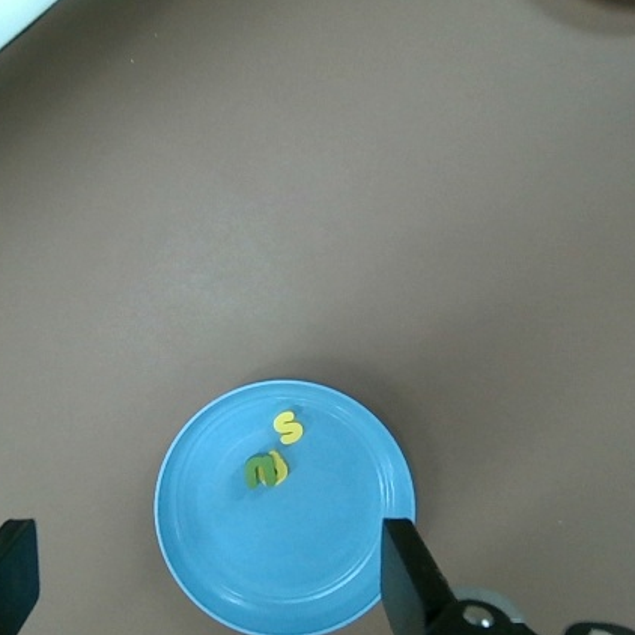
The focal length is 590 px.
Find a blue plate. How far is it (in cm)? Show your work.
Position in the image: (279, 560)
Edges: (229, 625), (332, 390)
Apparent size = √((332 − 229)² + (625 − 390)²) = 257 px
Actual size ≈ 19.6 cm
Distance = focal length × actual size / apparent size = 590 × 19.6 / 257 = 45.0 cm
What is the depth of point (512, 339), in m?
0.458
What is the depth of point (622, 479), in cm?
45.4
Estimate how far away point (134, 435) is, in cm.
46.6
